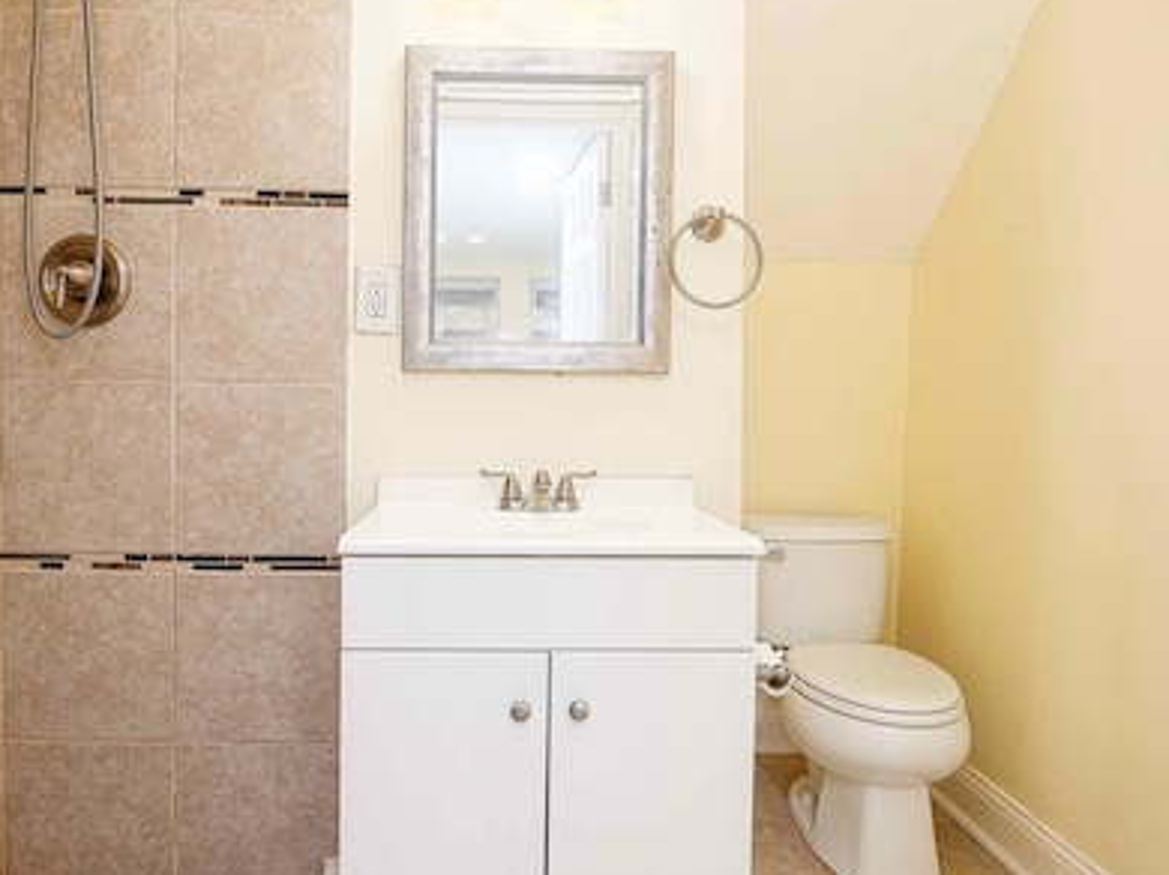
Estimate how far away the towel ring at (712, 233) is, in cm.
156.2
